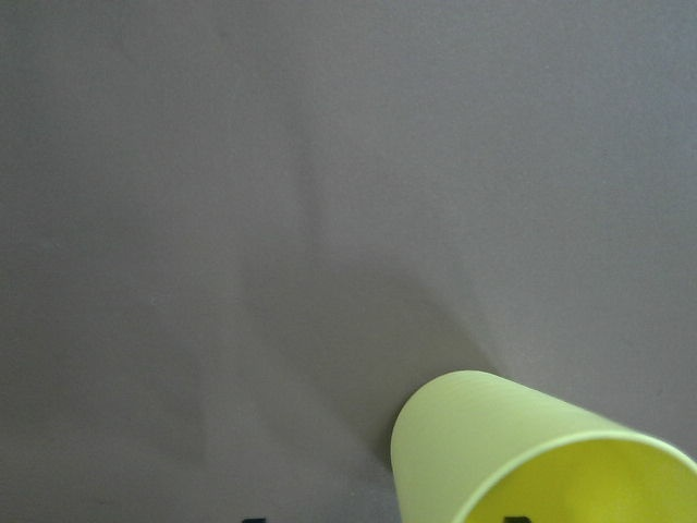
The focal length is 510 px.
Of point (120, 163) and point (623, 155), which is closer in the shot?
point (120, 163)

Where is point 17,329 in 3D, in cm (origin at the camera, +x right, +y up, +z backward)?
(-11.0, -2.2, -16.8)

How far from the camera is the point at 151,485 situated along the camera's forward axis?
17.8cm

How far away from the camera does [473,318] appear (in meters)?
0.190

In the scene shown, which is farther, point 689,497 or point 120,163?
point 120,163

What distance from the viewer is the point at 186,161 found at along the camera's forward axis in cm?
17.1

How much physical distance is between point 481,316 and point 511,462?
0.286 feet

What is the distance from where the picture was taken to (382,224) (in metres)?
0.182

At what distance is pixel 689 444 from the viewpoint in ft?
0.681

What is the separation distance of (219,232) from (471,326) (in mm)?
98

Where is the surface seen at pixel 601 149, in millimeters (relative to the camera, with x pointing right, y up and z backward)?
(95, 43, -191)

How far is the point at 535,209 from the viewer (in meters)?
0.189

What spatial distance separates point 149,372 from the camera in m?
0.175

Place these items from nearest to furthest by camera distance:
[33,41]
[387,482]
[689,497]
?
[689,497] < [33,41] < [387,482]

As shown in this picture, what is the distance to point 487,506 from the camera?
0.186 metres

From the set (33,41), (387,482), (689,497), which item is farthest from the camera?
(387,482)

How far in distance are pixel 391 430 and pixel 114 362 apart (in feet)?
0.332

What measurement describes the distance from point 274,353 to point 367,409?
0.132ft

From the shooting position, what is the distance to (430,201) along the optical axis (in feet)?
0.602

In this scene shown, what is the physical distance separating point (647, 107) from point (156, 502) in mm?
232

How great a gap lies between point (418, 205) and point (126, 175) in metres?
0.100

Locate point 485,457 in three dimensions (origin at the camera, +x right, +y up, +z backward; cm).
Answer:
(3.1, -4.4, -11.5)

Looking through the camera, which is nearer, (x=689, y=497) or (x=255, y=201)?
(x=689, y=497)
